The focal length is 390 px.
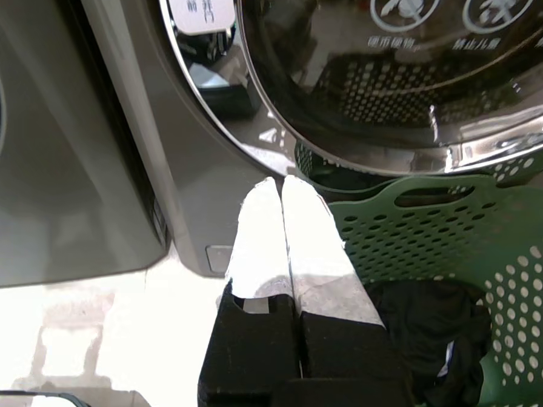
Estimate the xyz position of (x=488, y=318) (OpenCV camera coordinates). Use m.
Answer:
(0.358, 0.191, 0.669)

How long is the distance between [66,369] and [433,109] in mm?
697

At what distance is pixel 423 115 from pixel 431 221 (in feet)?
0.63

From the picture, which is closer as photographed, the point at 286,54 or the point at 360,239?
the point at 286,54

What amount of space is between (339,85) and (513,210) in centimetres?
34.7

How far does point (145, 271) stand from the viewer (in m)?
0.76

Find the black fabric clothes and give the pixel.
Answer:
(428, 325)

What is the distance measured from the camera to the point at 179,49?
320 mm

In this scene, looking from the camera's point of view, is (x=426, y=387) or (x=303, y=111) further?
(x=426, y=387)

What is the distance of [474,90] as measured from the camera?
1.311 ft

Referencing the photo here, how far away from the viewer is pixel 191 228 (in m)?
0.59

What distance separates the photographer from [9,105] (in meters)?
0.38

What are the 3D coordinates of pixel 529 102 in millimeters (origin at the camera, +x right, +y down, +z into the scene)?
(265, -104, 417)

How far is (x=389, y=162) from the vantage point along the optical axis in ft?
1.51

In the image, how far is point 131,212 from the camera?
600 millimetres

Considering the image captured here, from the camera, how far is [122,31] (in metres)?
0.31

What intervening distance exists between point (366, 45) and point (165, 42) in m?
0.17

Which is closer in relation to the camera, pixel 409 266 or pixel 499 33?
pixel 499 33
